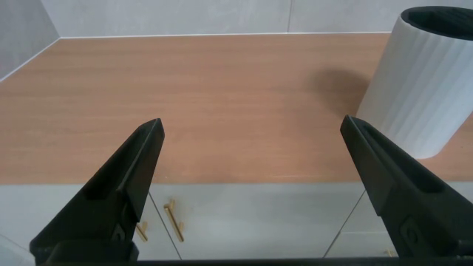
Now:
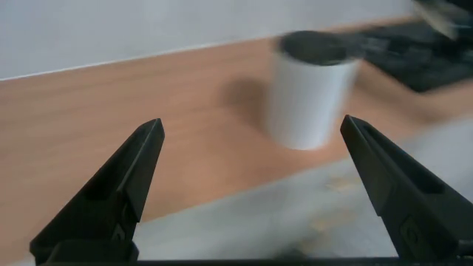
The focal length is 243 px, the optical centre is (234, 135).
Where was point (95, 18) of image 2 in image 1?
out of view
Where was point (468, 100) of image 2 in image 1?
out of view
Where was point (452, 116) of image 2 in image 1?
out of view
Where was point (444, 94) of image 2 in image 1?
out of view
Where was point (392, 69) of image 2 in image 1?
out of view
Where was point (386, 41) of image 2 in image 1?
out of view
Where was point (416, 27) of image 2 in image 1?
out of view
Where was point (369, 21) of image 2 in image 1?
out of view
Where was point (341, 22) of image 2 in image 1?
out of view
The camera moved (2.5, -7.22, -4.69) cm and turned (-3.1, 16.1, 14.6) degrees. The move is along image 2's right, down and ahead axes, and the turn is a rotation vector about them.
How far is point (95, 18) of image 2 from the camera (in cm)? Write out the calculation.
Same point in image 1: out of view, so can't triangulate
Depth: about 68.4 cm
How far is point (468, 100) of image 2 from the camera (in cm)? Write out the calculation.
Same point in image 1: out of view, so can't triangulate
Depth: about 63.6 cm
